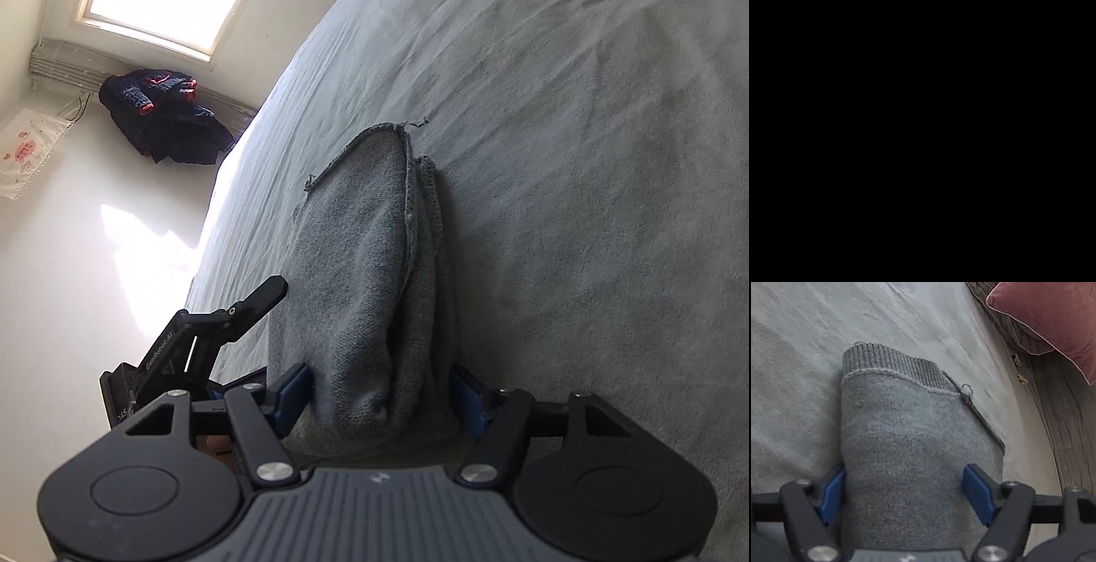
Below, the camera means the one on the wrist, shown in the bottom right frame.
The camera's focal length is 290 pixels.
Range to the grey garment at pixel (x=910, y=437)?
The grey garment at pixel (x=910, y=437) lies at roughly 0.133 meters from the camera.

how far away is the point at (x=1059, y=329) from the camera in this shot
From the lens, the point at (x=1059, y=329) is about 0.678 meters away.

What's the range from the camera to the point at (x=869, y=443)?
The point at (x=869, y=443) is at a depth of 0.127 meters.

Range to the point at (x=784, y=478)?
The camera is separated from the point at (x=784, y=478) by 0.110 meters.

